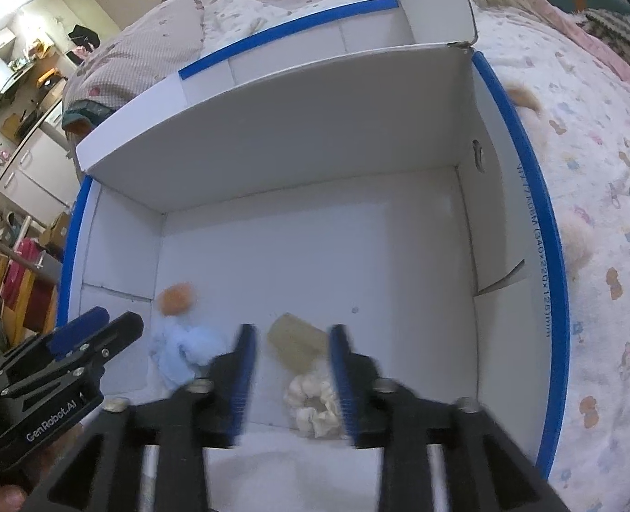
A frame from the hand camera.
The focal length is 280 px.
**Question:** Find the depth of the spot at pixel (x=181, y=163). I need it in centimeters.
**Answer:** About 21.6 cm from the camera.

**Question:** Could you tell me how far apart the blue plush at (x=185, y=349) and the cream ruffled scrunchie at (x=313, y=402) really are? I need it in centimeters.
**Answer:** Estimated: 10.7 cm.

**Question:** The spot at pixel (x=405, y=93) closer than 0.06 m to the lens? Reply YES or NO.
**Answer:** NO

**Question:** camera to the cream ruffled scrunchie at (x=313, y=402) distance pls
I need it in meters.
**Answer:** 0.188 m from the camera.

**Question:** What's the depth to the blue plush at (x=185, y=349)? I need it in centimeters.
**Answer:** The depth is 19.6 cm.

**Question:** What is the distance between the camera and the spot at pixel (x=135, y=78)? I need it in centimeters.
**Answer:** 40.3 cm.

